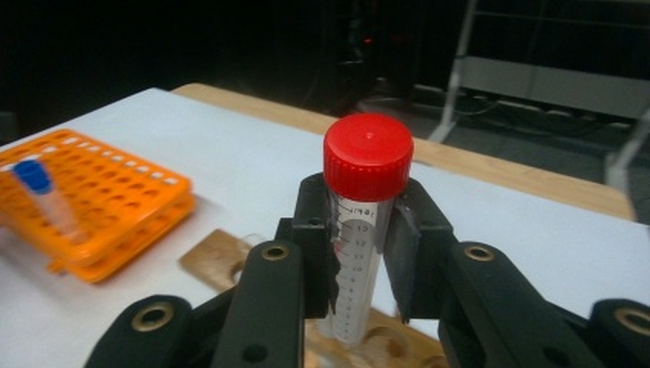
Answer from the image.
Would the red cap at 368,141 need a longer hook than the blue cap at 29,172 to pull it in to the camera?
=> no
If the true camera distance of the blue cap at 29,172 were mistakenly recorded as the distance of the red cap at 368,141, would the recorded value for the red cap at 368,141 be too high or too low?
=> too high
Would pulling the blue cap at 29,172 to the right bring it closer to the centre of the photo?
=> yes
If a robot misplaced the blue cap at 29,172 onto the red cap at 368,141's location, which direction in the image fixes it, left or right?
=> left
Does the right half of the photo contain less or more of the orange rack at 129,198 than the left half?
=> less
